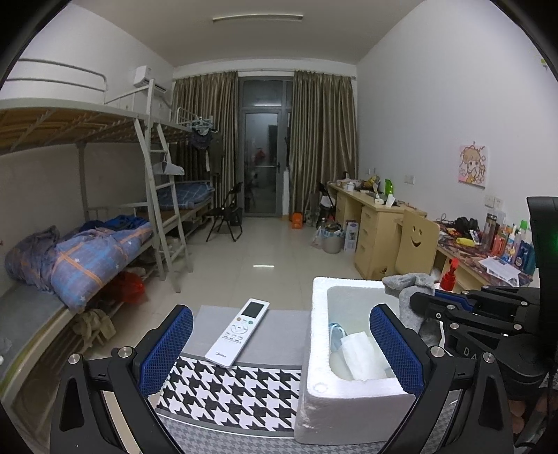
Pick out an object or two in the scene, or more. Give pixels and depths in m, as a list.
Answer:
- white remote control [240, 332]: 0.346 m
- houndstooth table cloth [226, 388]: 0.254 m
- white folded cloth [359, 353]: 0.224 m

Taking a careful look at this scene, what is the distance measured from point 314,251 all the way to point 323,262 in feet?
0.83

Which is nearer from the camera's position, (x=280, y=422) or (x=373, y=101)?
(x=280, y=422)

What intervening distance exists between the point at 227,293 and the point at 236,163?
2411 mm

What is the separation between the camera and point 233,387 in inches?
10.11

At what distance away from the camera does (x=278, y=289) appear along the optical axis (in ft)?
5.73

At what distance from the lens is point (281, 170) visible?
3.43 metres

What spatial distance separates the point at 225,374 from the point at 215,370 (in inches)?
0.71

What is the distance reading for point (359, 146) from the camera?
10.128 feet

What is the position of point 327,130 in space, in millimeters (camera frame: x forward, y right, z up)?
(3053, 770, 1805)

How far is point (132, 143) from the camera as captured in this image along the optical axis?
2.07 m

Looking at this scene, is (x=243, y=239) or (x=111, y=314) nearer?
(x=111, y=314)

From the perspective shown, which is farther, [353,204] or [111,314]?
[353,204]

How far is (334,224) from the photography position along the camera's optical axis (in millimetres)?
2467

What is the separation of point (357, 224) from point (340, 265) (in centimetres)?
54.7

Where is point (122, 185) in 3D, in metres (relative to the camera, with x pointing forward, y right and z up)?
(2.046, -1.926, 0.703)

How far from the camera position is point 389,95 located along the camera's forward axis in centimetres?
190.0

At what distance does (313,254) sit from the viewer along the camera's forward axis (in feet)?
7.85
